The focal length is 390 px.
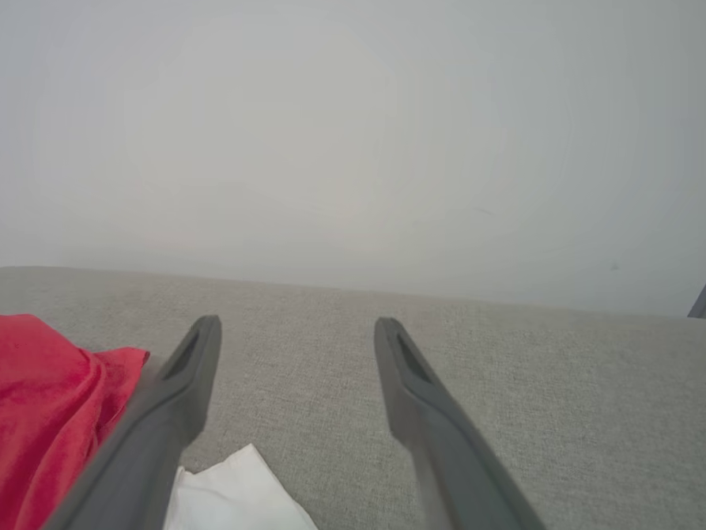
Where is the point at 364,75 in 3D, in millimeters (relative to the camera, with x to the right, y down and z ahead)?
(12, -198, 412)

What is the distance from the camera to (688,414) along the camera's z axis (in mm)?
264

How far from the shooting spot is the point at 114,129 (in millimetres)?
481

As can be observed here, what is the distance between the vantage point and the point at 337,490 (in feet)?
0.716

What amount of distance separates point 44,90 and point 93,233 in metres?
0.224

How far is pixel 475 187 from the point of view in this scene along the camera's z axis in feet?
1.511

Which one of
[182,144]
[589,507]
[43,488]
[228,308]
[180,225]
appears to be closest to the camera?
[43,488]

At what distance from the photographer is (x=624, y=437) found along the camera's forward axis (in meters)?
0.250

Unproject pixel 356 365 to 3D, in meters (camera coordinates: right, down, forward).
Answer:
(0.002, 0.074, 0.296)

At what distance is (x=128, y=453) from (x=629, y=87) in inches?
18.89

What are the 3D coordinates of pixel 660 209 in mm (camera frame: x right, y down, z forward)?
(316, -58, 446)

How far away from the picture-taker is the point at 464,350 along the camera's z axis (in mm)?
312

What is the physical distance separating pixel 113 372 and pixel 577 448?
289mm

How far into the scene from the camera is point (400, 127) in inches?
17.13

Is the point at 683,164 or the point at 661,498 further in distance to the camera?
the point at 683,164

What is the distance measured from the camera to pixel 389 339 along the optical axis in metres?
0.099

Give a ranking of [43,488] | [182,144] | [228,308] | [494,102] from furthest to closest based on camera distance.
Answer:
1. [182,144]
2. [494,102]
3. [228,308]
4. [43,488]

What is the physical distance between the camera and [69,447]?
0.602 feet

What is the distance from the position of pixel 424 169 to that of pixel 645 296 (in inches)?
11.68

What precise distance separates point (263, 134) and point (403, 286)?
269 millimetres

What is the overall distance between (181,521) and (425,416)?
195 millimetres

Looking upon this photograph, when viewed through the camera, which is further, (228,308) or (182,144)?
(182,144)

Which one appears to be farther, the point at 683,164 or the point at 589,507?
the point at 683,164
